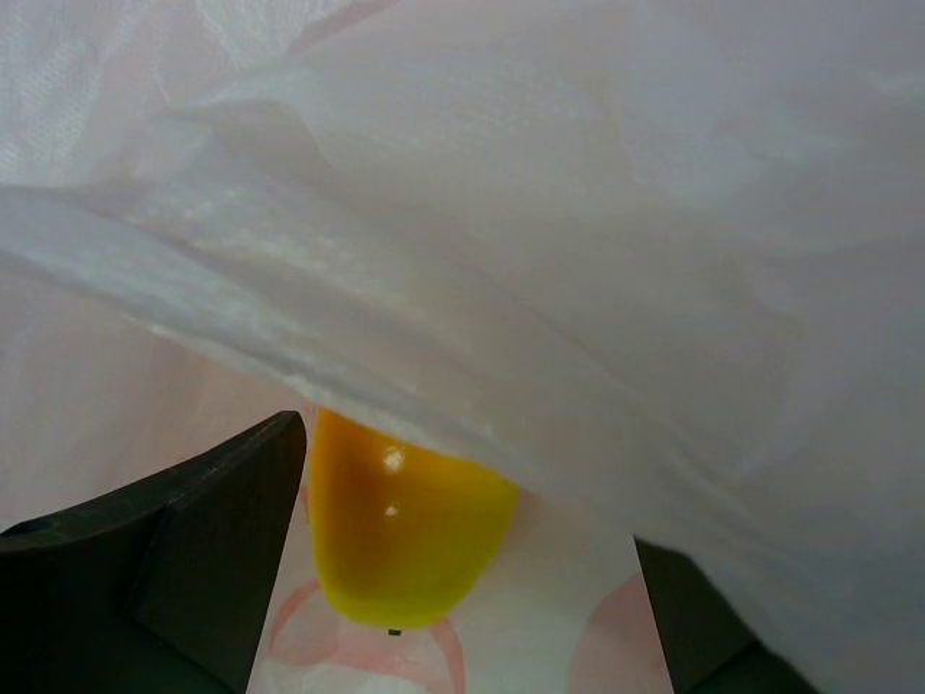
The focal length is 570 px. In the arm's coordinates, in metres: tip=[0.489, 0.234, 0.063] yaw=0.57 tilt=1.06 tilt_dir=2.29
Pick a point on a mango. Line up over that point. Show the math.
Mango: at (412, 542)
Going straight down, the gripper lands at: (502, 432)
Gap right in the picture ≈ -0.018 m
Gap up in the picture ≈ -0.032 m
Picture right, in the arm's axes = (cos(yaw), sin(yaw)) = (cos(0.57), sin(0.57)) = (0.842, 0.540)
Picture up, in the arm's axes = (-sin(yaw), cos(yaw)) = (-0.540, 0.842)
Move = gap right × picture right + gap up × picture up = -0.018 × (0.842, 0.540) + (-0.032) × (-0.540, 0.842) = (0.002, -0.037) m
New position = tip + move = (0.489, 0.234) + (0.002, -0.037) = (0.491, 0.197) m
Distance to move = √(0.002² + (-0.037)²) = 0.037 m
Lined up already (within 0.02 m)? 0.037 ≥ 0.02, so no
